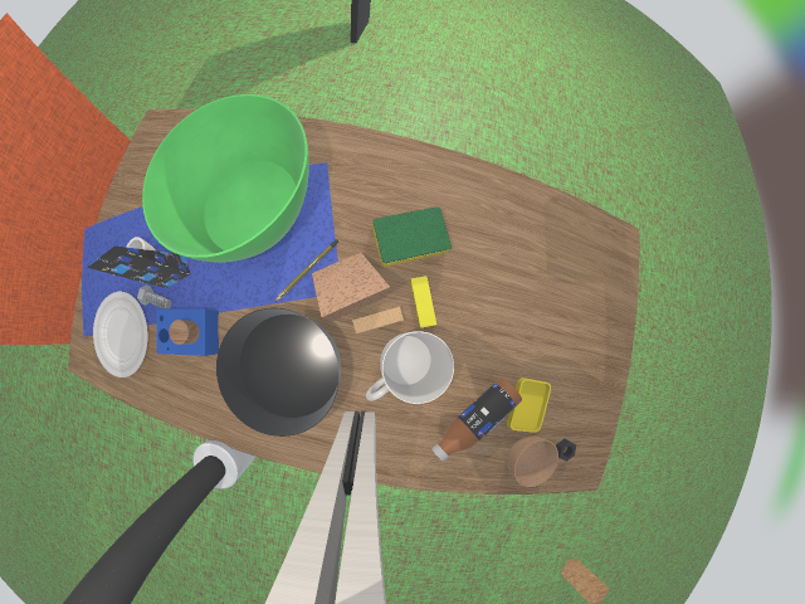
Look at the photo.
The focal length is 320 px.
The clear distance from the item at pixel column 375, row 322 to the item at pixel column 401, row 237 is 70 mm.
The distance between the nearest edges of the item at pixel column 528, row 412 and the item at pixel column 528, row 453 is 8 mm.
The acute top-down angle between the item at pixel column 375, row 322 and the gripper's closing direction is 15 degrees.
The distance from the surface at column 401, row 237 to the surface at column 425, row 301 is 110 mm.
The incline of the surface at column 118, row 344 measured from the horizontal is 0 degrees.
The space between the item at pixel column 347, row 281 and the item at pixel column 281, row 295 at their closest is 7 mm.
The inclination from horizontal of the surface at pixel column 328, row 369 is 0 degrees.
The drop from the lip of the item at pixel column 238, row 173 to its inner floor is 146 mm.
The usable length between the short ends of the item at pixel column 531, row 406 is 90 mm.
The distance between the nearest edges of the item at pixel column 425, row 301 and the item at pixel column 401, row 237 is 30 mm.
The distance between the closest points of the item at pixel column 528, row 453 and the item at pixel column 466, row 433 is 73 mm.
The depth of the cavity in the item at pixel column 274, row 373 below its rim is 85 mm.
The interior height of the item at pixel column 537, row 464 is 39 mm.
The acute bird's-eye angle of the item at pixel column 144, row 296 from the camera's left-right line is 17 degrees.
